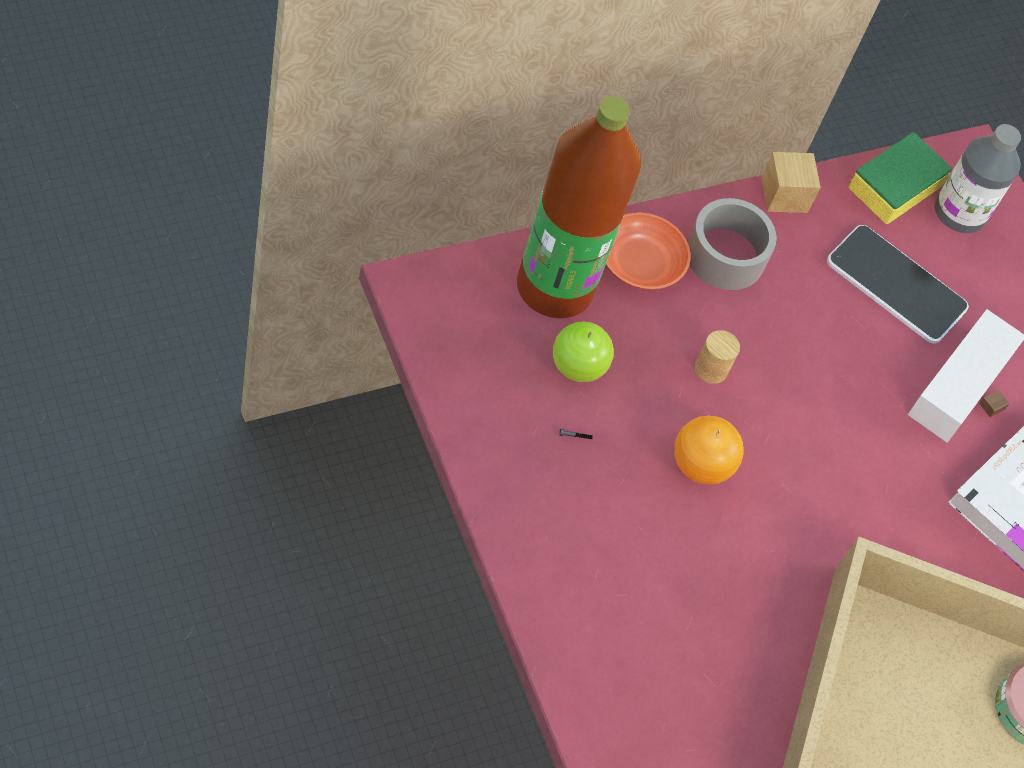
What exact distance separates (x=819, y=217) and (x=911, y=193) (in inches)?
4.33

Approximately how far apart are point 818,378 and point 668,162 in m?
0.66

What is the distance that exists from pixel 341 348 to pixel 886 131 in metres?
1.16

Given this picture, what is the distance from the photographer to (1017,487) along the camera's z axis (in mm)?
2052

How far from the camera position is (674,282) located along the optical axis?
2121 mm

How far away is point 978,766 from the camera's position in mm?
1904

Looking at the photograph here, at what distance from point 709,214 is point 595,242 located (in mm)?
228

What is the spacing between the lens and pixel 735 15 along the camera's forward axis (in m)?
2.44

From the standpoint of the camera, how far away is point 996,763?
190.9 centimetres

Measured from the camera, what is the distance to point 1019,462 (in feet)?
6.79

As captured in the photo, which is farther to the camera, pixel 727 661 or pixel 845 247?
pixel 845 247

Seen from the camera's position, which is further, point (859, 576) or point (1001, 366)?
point (1001, 366)

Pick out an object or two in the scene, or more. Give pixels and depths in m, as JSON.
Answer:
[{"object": "cylinder", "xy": [717, 356], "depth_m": 2.046}]

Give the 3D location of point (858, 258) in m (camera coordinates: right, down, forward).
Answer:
(0.399, -0.144, 2.200)

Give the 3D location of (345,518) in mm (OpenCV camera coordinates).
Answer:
(-246, 199, 2827)

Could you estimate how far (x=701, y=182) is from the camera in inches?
109.14

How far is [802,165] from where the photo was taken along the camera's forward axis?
2.20m

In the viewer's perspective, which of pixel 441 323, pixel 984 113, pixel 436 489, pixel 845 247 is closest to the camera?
pixel 441 323
